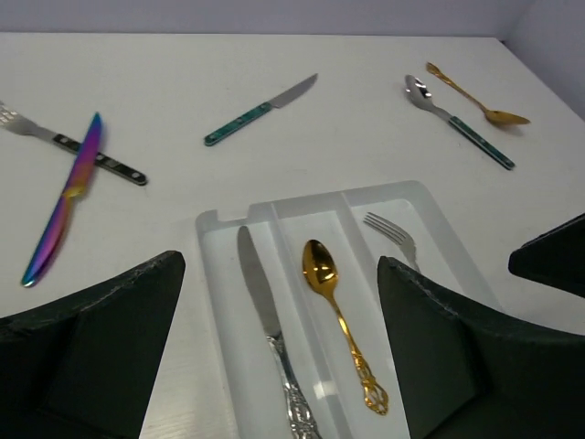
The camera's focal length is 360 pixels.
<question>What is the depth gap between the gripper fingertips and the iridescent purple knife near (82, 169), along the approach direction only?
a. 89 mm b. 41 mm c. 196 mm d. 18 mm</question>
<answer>c.</answer>
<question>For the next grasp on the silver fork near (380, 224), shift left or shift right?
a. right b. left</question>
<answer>a.</answer>
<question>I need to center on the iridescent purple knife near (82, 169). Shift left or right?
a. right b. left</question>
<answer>b.</answer>
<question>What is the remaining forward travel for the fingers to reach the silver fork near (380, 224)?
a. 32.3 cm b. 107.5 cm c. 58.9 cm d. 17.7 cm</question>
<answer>d.</answer>
